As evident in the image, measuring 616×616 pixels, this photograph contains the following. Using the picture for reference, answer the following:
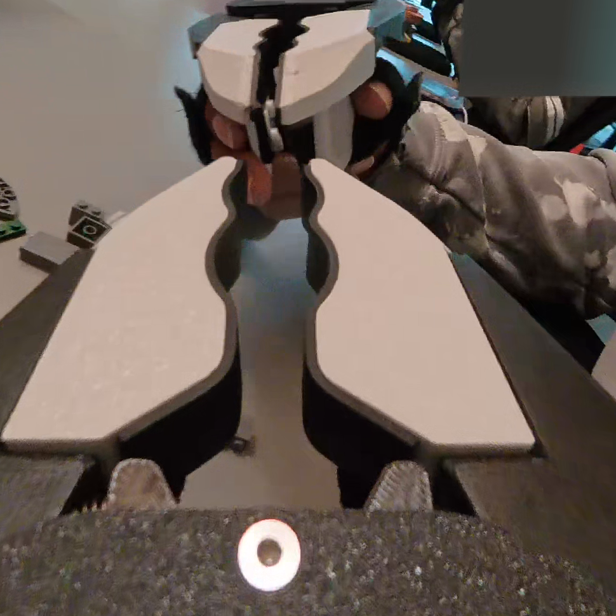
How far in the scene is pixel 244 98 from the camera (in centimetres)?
13.7

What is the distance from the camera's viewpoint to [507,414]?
0.239 feet

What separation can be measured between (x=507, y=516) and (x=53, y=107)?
0.376 metres

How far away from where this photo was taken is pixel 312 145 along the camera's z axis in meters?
0.182

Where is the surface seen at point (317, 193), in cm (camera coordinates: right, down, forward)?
(0.2, -2.6, 10.9)

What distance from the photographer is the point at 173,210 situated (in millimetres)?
101

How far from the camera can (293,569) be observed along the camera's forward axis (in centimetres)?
5.5

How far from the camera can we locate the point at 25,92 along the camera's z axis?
33.0 centimetres

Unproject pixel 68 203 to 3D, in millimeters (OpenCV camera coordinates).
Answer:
(-139, -63, 282)

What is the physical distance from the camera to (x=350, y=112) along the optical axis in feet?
0.643

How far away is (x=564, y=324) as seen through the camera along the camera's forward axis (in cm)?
38.0

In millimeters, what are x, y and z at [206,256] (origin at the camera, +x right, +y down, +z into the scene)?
(-19, -10, 91)

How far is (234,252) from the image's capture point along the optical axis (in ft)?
0.345

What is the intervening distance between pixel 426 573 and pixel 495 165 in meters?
0.309
